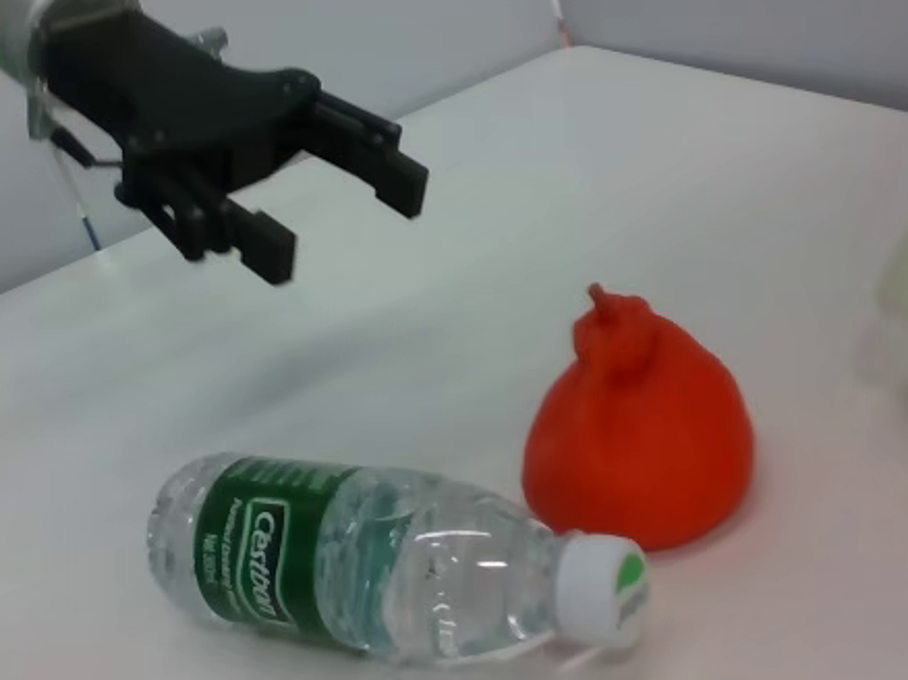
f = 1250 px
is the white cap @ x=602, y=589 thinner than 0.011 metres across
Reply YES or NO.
NO
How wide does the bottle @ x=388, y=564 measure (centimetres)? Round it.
I'd say 6 centimetres.
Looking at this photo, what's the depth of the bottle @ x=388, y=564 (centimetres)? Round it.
40 centimetres from the camera.
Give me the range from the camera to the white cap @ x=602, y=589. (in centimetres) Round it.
Maybe 36 centimetres.
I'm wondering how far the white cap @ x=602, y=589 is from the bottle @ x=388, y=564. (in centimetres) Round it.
I get 7 centimetres.
